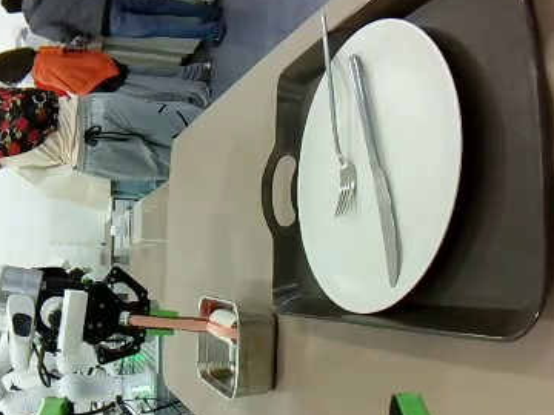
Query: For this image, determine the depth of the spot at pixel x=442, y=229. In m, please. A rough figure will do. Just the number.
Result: 0.39
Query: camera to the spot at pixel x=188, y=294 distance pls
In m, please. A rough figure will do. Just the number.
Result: 1.09
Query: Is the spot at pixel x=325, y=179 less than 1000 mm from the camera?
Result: Yes
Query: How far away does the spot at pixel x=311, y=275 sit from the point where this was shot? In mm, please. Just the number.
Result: 606
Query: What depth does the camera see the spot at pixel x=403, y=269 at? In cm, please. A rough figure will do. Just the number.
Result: 44
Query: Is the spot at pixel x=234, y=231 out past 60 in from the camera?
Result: No
